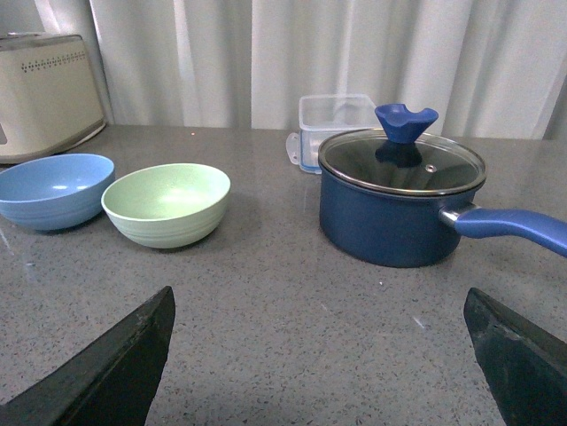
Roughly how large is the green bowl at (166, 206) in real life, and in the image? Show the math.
Real span ≈ 12.7 cm
Edges: (103, 205), (227, 205)
Span in pixels = 227 − 103 = 124 px
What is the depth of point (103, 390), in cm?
6.7
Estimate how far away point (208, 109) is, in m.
0.759
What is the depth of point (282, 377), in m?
0.253
